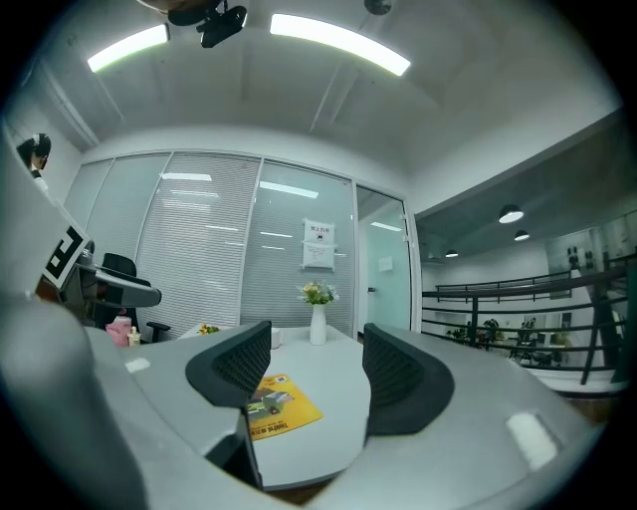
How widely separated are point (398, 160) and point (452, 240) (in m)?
3.09

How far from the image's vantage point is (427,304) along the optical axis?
285.0 centimetres

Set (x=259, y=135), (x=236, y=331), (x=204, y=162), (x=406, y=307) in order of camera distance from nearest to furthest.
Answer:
(x=236, y=331) < (x=204, y=162) < (x=259, y=135) < (x=406, y=307)

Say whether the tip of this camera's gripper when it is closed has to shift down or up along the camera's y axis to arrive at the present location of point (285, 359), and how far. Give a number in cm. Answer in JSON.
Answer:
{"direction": "down", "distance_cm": 41.6}

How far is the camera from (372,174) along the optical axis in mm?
1834

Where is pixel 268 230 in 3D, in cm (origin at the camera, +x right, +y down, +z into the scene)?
(-44.0, -19.6, 130.0)

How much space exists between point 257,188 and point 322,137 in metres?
1.15

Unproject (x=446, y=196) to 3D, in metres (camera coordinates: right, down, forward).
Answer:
(1.602, -0.694, 1.473)

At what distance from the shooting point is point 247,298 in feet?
3.77

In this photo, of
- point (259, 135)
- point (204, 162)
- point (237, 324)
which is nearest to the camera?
point (237, 324)

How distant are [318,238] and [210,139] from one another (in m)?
1.64

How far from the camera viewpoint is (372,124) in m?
1.76

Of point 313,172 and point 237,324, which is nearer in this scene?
point 237,324

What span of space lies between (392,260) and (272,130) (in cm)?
231.7

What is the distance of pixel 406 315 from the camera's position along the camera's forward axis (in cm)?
171.3

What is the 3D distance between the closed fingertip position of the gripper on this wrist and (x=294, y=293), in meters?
1.23

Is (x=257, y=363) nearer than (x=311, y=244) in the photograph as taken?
Yes

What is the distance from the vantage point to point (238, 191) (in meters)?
1.26

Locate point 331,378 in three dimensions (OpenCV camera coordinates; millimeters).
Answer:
(51, 447, 444)

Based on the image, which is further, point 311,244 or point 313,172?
point 313,172

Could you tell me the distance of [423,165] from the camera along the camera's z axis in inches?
69.28

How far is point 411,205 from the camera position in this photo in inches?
78.28

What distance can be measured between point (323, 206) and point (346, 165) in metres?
0.71

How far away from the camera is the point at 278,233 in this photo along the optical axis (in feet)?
4.35

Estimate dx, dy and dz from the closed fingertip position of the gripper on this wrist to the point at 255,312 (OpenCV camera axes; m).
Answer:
(-0.508, 0.442, 1.043)

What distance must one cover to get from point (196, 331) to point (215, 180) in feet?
4.25

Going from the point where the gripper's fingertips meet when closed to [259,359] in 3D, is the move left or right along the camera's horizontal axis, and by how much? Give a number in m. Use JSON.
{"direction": "left", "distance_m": 0.028}
